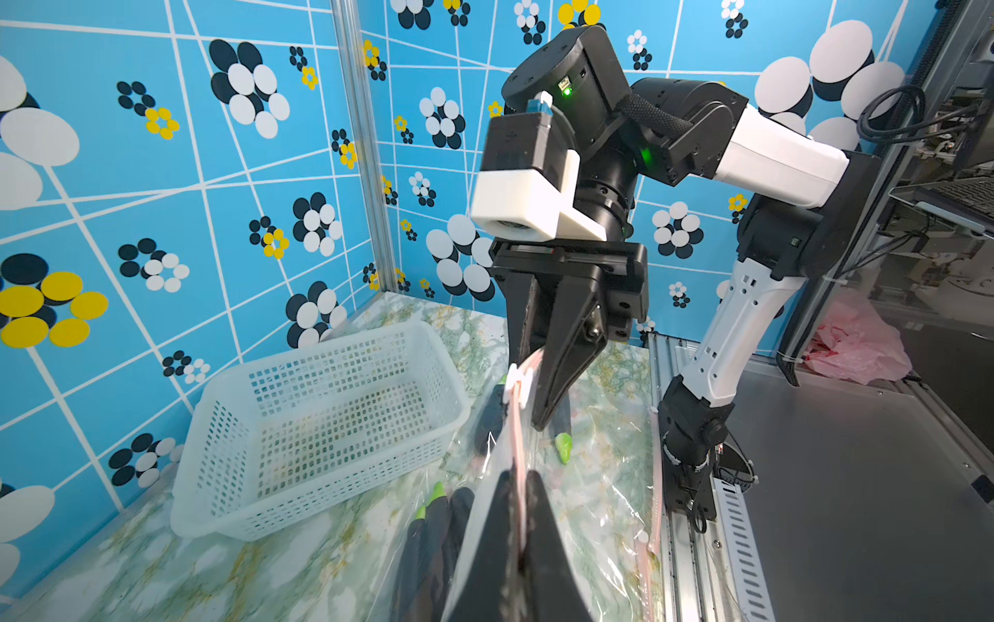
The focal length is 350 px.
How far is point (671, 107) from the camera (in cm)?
24.9
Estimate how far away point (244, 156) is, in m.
0.591
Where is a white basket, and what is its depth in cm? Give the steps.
Pixel: (312, 424)
Opposite edges: (273, 355), (338, 502)
Span in pixels = sqrt((338 - 273)**2 + (502 - 355)**2) = 161 px
Real span ~ 25.7 cm
Depth = focal length * real span / span in pixels = 350 * 25.7 / 161 = 55.9 cm
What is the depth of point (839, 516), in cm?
52.2
